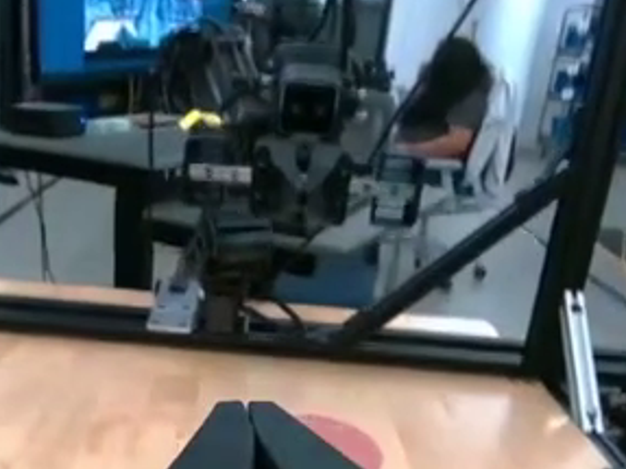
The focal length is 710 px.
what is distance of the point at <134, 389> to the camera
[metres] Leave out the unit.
0.690
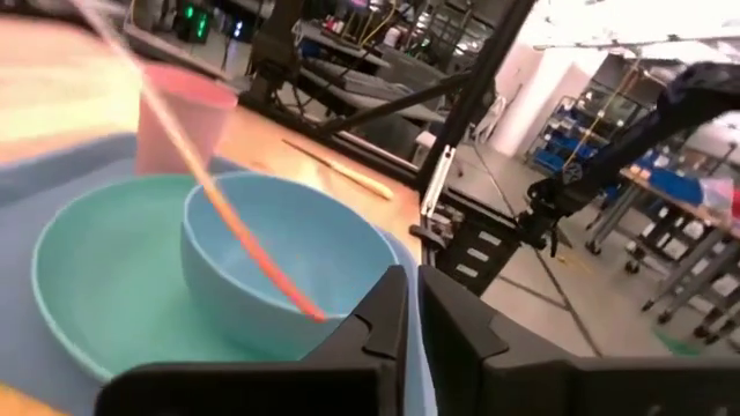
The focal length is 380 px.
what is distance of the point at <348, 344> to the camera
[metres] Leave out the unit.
0.063
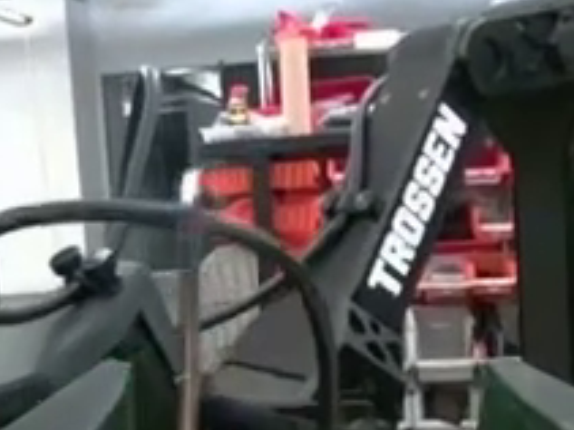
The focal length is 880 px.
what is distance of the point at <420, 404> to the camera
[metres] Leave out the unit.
2.103
